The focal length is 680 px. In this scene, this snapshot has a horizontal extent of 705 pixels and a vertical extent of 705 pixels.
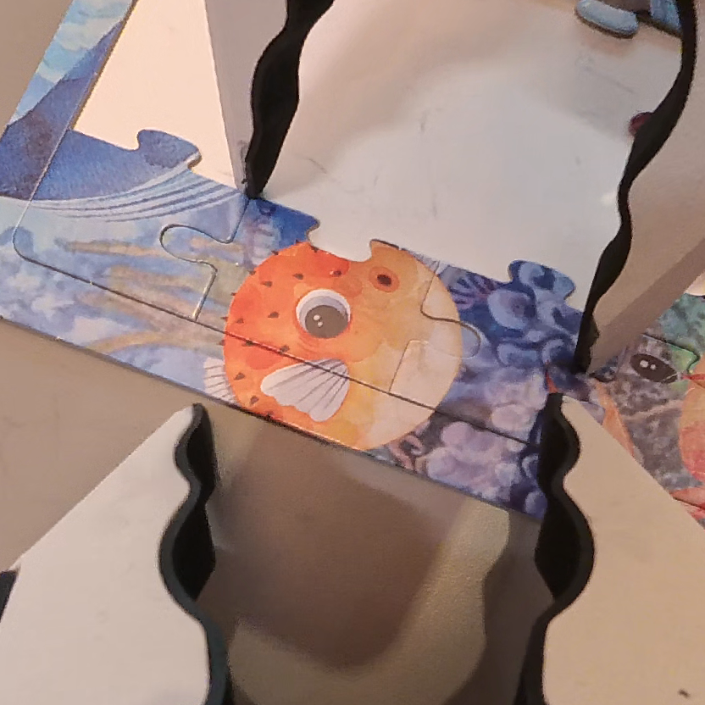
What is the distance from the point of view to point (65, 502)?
0.485 ft

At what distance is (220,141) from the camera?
0.179 m

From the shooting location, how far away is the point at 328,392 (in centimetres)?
15.6

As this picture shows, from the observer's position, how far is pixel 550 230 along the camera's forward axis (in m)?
0.169

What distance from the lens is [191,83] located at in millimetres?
184

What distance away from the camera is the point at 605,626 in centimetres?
7.5

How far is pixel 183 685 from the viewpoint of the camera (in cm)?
6.9

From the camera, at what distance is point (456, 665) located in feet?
0.436
